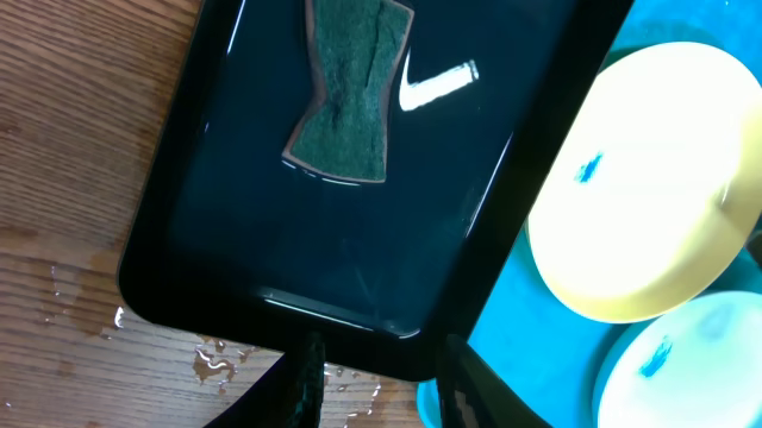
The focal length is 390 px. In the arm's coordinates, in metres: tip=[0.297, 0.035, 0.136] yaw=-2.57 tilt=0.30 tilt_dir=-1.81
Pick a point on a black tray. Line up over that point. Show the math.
Black tray: pixel (276, 255)
Spot straight below the gripper: (329, 213)
Offset right in the image ~ -0.031 m
Offset up in the image ~ -0.024 m
Image right, in the arm's axes = (cos(yaw), sin(yaw)) = (cos(-2.57), sin(-2.57)) = (-0.841, -0.541)
Image up, in the arm's axes = (-sin(yaw), cos(yaw)) = (0.541, -0.841)
Move = offset right * image right + offset up * image up = -0.031 * (-0.841, -0.541) + (-0.024) * (0.541, -0.841) = (0.013, 0.037) m
Goal = tip + move = (0.297, 0.035) + (0.013, 0.037) = (0.310, 0.072) m
Length of the move = sqrt(0.013**2 + 0.037**2) = 0.039 m
Already lined up (within 0.02 m)? 0.039 >= 0.02, so no
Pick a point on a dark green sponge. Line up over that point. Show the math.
Dark green sponge: pixel (358, 29)
Spot straight below the gripper: (329, 213)
Offset right in the image ~ 0.015 m
Offset up in the image ~ 0.096 m
Image right, in the arm's axes = (cos(yaw), sin(yaw)) = (cos(-2.57), sin(-2.57)) = (-0.841, -0.541)
Image up, in the arm's axes = (-sin(yaw), cos(yaw)) = (0.541, -0.841)
Move = offset right * image right + offset up * image up = 0.015 * (-0.841, -0.541) + 0.096 * (0.541, -0.841) = (0.039, -0.089) m
Goal = tip + move = (0.297, 0.035) + (0.039, -0.089) = (0.336, -0.054) m
Length of the move = sqrt(0.039**2 + (-0.089)**2) = 0.097 m
Already lined up (within 0.02 m)? 0.097 >= 0.02, so no
